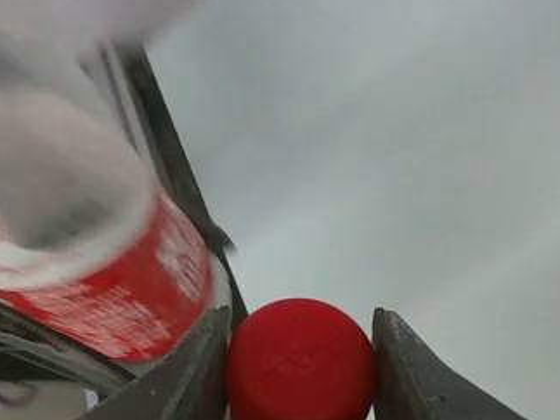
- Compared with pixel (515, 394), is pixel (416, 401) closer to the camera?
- Yes
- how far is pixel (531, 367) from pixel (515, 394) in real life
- 19 mm
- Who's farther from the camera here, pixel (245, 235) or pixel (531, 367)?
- Pixel (245, 235)
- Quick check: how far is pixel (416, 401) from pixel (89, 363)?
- 133 mm
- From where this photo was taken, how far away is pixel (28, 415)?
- 593 mm
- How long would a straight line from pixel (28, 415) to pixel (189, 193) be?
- 241 mm
